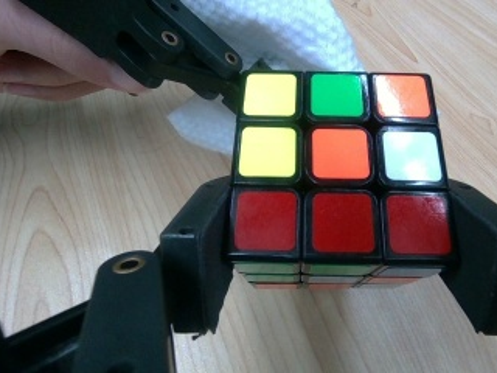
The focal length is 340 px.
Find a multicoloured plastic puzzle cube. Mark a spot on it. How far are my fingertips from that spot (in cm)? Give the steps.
Where the fingertips would meet: at (325, 212), depth ~ 11.2 cm
Multicoloured plastic puzzle cube: at (339, 224), depth ~ 7.5 cm
Forward = object depth - fingertip depth = 7.5 - 11.2 = -3.7 cm
Right of the fingertips ~ 0.0 cm
Down from the fingertips ~ 0.0 cm
Total distance = sqrt(forward**2 + right**2 + down**2) = sqrt((-3.7)**2 + 0.0**2 + 0.0**2) = 3.7 cm
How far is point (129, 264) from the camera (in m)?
0.07
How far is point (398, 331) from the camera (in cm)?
15.9
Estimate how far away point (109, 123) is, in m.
0.22
